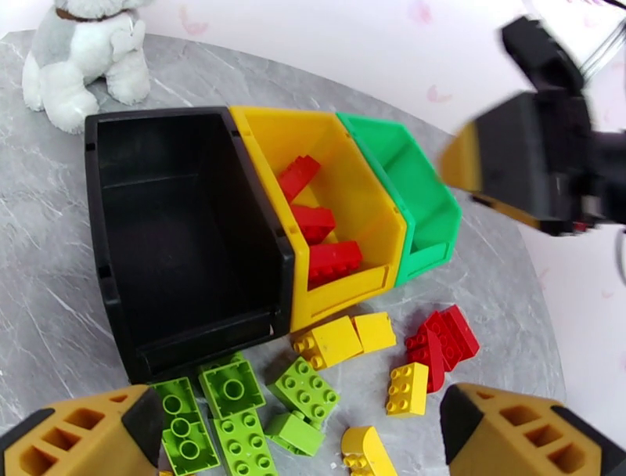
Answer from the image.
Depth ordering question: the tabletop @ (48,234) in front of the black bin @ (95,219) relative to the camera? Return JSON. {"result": false}
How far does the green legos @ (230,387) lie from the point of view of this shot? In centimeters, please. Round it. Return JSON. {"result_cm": 19}
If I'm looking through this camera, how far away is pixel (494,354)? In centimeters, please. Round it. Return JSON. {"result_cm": 38}
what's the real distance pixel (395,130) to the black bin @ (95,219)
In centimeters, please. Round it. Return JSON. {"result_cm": 35}
